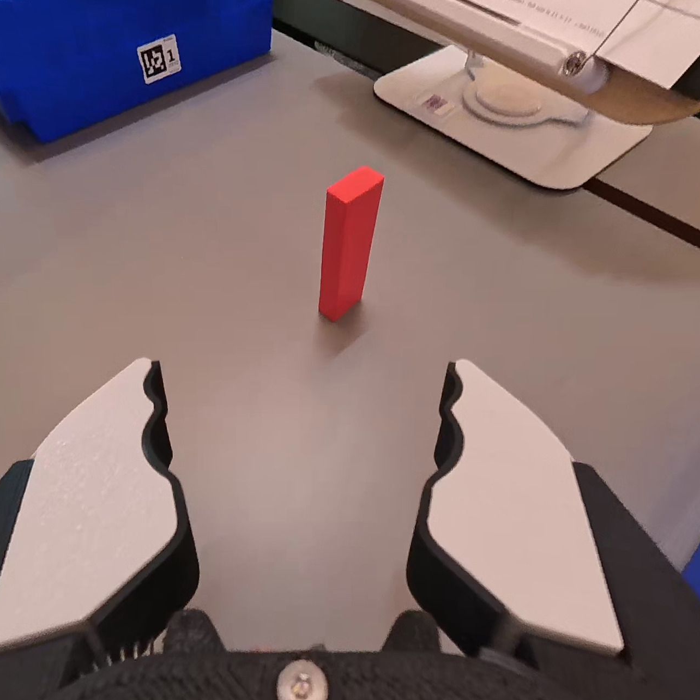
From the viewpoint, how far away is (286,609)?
0.623 feet

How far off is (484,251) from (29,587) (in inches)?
13.28

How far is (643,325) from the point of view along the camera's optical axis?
0.32 m

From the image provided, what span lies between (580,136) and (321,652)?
0.49 metres

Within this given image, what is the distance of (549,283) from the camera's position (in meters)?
0.33

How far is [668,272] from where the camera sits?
348 mm

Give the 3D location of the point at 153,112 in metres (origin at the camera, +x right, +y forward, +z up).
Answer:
(-0.192, 0.418, 0.222)

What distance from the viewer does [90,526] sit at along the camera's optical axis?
66 millimetres

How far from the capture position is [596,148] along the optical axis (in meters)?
0.43

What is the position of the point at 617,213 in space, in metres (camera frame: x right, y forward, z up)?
(0.204, 0.383, 0.103)

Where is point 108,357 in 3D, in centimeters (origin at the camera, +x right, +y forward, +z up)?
(-15.3, 25.7, -0.7)

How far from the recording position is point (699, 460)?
0.852ft

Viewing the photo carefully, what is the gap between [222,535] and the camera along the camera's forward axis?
20.5 cm

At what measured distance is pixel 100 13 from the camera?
0.35 meters
